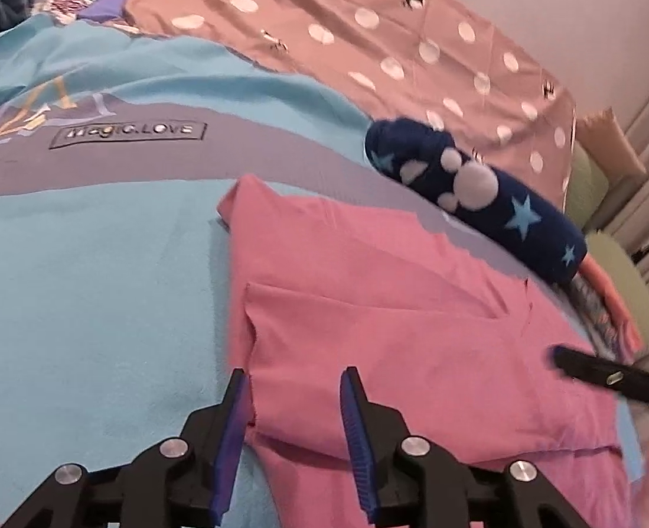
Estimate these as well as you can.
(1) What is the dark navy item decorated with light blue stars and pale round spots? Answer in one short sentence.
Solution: It is a rolled-up piece of fabric.
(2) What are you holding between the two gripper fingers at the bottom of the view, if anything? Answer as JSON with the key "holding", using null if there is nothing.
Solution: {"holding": null}
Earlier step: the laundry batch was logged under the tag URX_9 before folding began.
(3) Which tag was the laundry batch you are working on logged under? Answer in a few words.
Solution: Tag URX_9
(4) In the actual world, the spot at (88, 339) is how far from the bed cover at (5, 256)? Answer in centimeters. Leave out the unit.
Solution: 12.6
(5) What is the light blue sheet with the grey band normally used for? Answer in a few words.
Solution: Covering a bed
